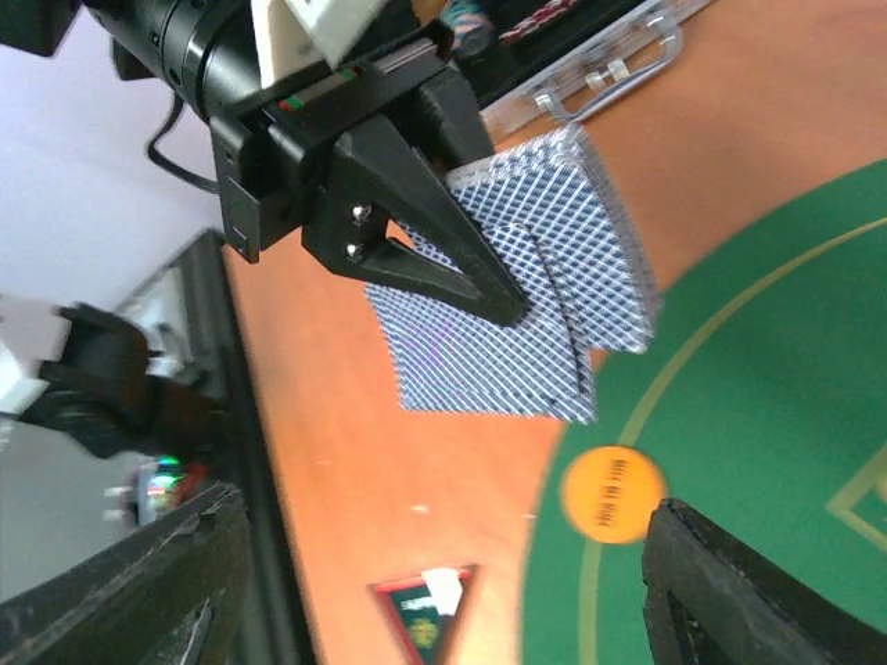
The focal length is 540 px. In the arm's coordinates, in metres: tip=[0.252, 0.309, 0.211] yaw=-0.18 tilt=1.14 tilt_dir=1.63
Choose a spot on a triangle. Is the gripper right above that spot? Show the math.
Triangle: pixel (423, 606)
Going straight down, the gripper lands at: (659, 624)
Error right in the image ≈ -0.126 m
Error up in the image ≈ 0.016 m
Image right, in the arm's axes = (cos(yaw), sin(yaw)) = (cos(-0.18), sin(-0.18)) = (0.984, -0.179)
Image up, in the arm's axes = (-sin(yaw), cos(yaw)) = (0.179, 0.984)
Move = error right · image right + error up · image up = -0.126 · (0.984, -0.179) + 0.016 · (0.179, 0.984) = (-0.121, 0.038) m
Goal = tip + move = (0.252, 0.309) + (-0.121, 0.038) = (0.131, 0.347) m
Length of the move = √((-0.121)² + 0.038²) = 0.127 m
Lined up (within 0.02 m)? 0.127 ≥ 0.02, so no
